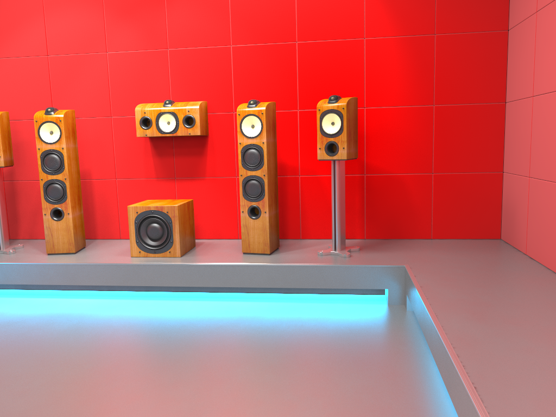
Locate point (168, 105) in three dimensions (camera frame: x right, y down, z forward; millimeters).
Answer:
(-814, -762, 3564)

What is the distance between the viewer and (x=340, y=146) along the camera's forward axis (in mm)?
3096

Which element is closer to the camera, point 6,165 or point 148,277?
point 148,277

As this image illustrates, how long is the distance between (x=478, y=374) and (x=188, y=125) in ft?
8.70

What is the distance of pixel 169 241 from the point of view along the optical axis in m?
3.29

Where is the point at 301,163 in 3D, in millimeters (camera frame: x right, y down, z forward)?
(182, -350, 3713)

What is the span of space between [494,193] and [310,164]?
138 cm

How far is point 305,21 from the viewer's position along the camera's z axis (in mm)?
3564

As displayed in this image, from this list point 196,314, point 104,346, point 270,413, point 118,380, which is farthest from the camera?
point 196,314

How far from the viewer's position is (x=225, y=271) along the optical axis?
308 centimetres

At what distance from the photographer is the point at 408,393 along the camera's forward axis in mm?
1933

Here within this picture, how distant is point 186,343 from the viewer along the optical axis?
8.14 ft

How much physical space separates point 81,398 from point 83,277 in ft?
4.54

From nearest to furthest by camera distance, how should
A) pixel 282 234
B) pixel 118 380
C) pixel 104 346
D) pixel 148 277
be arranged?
pixel 118 380 → pixel 104 346 → pixel 148 277 → pixel 282 234

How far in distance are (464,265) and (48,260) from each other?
2.74 metres

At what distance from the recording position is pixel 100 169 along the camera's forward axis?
3935mm

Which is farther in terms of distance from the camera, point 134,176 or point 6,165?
point 134,176

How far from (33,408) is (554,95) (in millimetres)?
2978

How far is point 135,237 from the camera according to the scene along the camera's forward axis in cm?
332

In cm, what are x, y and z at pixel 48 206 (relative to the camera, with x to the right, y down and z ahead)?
(-163, -1, 343)

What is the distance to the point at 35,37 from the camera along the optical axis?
385 cm

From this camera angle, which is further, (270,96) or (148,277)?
(270,96)

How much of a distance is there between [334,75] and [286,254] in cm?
138
